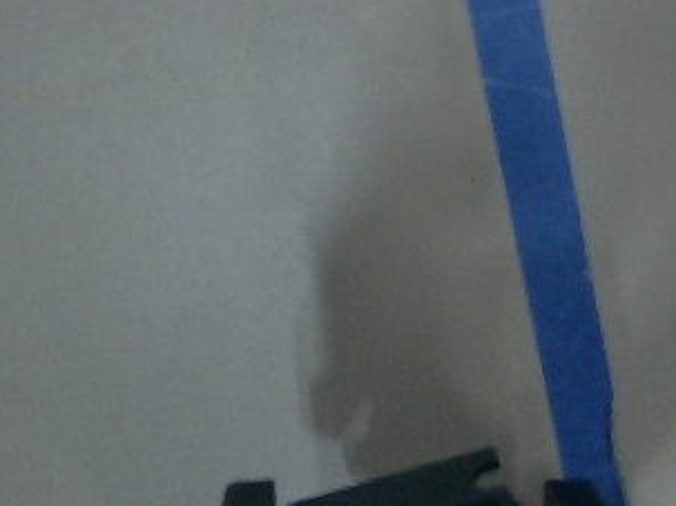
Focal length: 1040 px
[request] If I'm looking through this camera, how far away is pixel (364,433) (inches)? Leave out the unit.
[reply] 6.7
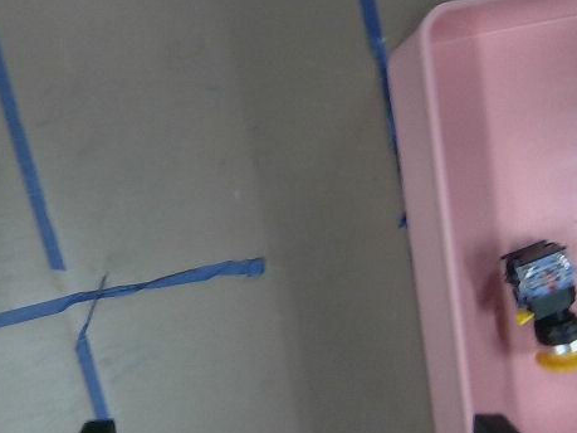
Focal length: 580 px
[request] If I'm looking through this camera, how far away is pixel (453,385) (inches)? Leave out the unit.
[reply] 13.9
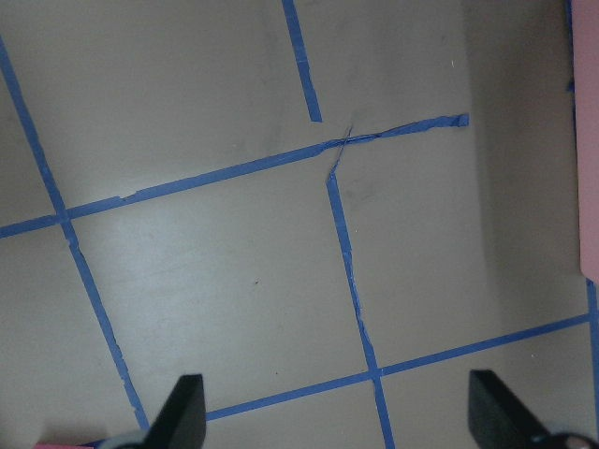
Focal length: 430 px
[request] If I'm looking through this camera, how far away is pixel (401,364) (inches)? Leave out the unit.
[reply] 17.6
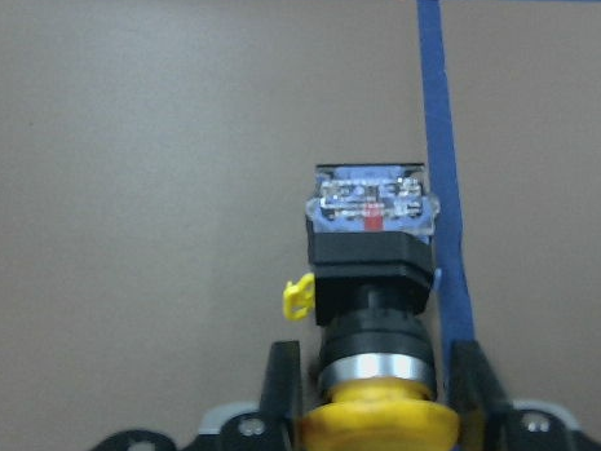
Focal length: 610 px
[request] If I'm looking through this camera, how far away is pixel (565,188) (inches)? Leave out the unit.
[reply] 8.1
